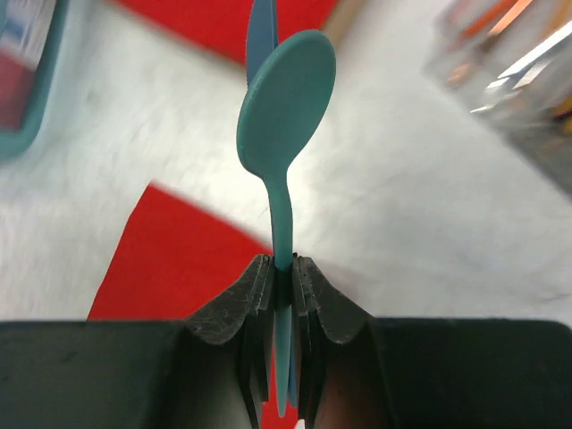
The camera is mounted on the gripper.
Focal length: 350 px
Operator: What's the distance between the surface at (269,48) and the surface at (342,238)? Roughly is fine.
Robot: 19cm
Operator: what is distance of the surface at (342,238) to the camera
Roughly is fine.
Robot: 28cm
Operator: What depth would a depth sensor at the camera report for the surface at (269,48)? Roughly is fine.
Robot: 11cm
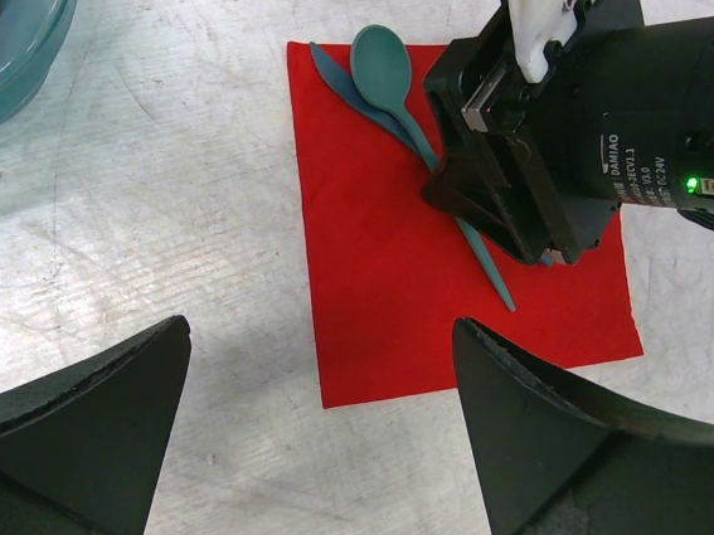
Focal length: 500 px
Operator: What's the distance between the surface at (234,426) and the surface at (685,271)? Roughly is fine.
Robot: 31cm
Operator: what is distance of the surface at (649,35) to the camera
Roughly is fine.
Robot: 15cm
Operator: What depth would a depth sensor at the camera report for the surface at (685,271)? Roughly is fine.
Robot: 34cm
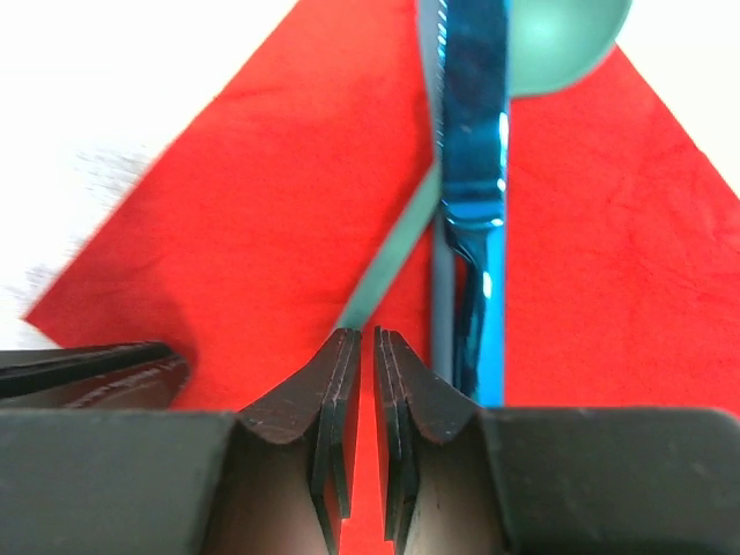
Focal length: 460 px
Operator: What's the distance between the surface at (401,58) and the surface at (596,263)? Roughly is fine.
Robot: 9cm
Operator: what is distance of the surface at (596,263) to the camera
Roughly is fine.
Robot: 15cm
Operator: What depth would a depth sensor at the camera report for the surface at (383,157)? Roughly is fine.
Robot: 14cm
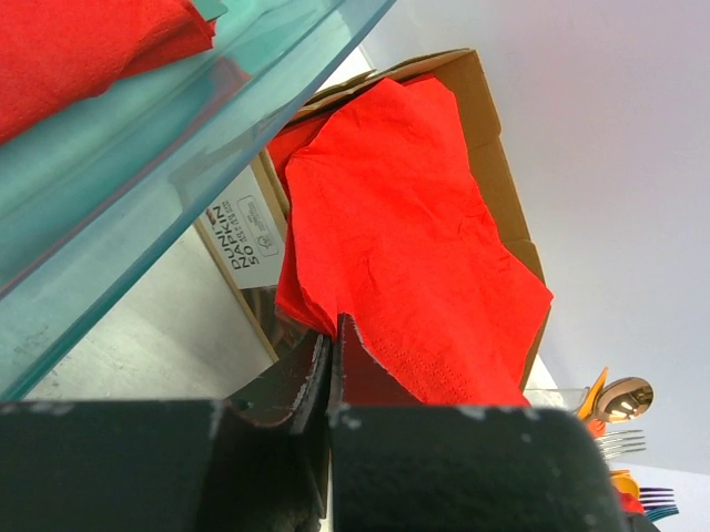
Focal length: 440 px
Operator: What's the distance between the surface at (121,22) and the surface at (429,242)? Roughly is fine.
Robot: 17cm
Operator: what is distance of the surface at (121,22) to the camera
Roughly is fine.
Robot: 14cm
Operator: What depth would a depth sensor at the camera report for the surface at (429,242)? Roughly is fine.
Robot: 24cm
